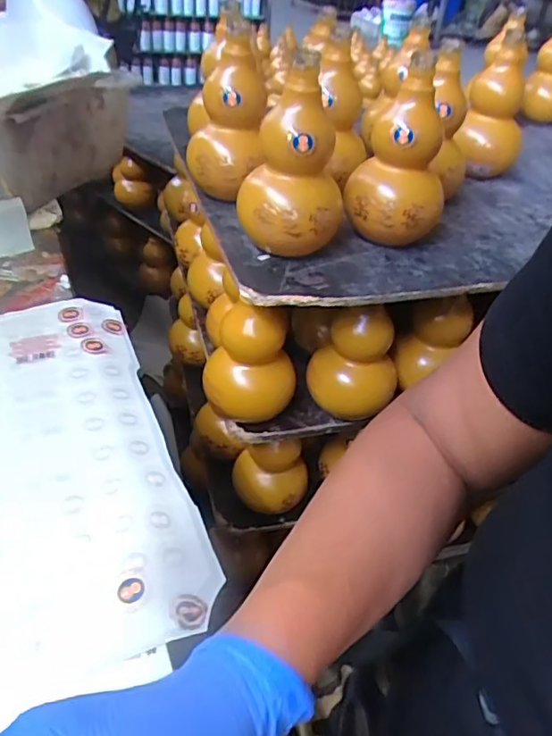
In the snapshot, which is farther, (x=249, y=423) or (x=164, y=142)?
(x=164, y=142)

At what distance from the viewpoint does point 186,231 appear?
33.06 inches

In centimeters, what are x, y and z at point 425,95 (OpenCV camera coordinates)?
(13.7, -24.9, 51.7)

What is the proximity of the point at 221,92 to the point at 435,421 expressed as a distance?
0.43 metres

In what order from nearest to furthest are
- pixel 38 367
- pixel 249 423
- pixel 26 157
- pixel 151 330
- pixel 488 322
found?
pixel 488 322 → pixel 38 367 → pixel 249 423 → pixel 26 157 → pixel 151 330

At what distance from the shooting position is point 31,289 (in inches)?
24.78

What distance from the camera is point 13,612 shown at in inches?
13.94

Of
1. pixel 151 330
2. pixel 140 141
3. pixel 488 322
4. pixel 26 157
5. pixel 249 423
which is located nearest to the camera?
pixel 488 322

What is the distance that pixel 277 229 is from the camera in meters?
0.53

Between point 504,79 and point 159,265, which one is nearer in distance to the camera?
point 504,79

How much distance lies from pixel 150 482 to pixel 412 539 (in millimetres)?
213

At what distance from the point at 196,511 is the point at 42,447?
0.13m

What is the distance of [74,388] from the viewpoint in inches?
19.82

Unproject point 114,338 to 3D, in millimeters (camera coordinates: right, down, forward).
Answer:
(-165, -31, 577)

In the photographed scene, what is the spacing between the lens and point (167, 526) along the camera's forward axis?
1.338ft

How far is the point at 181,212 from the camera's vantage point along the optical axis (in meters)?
0.95

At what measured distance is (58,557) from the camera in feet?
1.26

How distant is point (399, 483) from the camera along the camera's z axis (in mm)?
318

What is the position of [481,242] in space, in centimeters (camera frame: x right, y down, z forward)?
(22.8, -13.9, 62.7)

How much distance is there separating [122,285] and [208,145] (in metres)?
0.80

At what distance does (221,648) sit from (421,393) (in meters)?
0.19

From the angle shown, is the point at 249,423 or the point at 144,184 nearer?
the point at 249,423

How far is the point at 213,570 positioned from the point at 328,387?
0.28 metres
